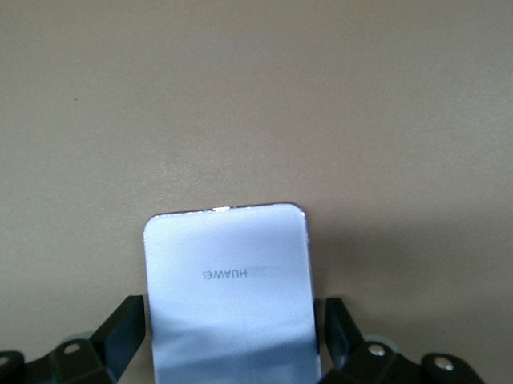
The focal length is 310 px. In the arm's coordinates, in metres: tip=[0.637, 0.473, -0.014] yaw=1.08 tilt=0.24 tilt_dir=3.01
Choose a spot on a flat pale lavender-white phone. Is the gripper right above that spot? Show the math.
Flat pale lavender-white phone: pixel (230, 296)
Spot straight below the gripper: (238, 305)
Gap right in the picture ≈ 0.000 m
Gap up in the picture ≈ 0.010 m
Picture right, in the arm's axes = (cos(yaw), sin(yaw)) = (cos(1.08), sin(1.08)) = (0.471, 0.882)
Picture up, in the arm's axes = (-sin(yaw), cos(yaw)) = (-0.882, 0.471)
Move = gap right × picture right + gap up × picture up = 0.000 × (0.471, 0.882) + 0.010 × (-0.882, 0.471) = (-0.009, 0.005) m
New position = tip + move = (0.637, 0.473) + (-0.009, 0.005) = (0.628, 0.478) m
Length of the move = √((-0.009)² + 0.005²) = 0.010 m
Lined up (within 0.02 m)? 0.010 < 0.02, so yes
